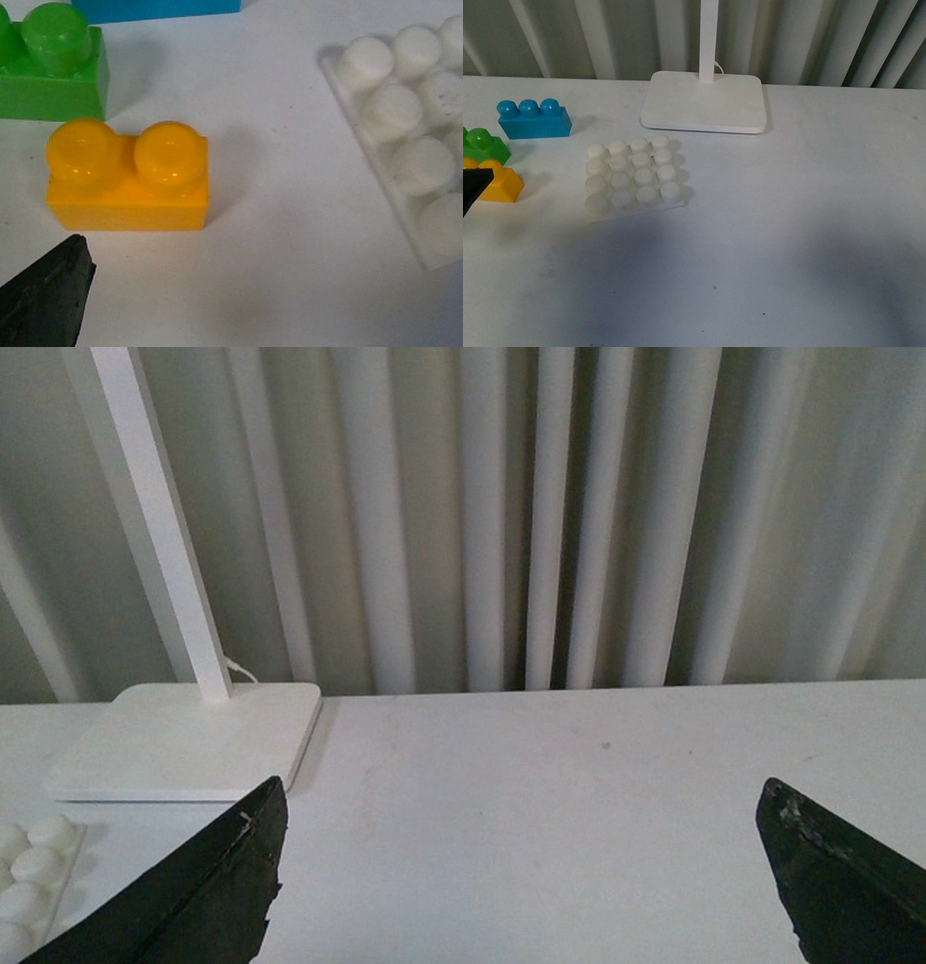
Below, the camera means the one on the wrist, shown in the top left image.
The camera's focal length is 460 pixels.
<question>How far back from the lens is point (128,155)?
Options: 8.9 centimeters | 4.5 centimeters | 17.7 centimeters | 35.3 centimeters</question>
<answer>17.7 centimeters</answer>
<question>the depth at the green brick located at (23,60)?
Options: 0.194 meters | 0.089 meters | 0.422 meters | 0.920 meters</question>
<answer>0.194 meters</answer>
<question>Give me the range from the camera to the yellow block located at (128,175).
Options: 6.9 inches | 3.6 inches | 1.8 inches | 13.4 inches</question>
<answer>6.9 inches</answer>
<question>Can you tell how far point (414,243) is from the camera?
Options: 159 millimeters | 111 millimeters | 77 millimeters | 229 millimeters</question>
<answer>229 millimeters</answer>
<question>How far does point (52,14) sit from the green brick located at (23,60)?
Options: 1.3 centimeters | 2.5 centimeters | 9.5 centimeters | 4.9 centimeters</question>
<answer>2.5 centimeters</answer>
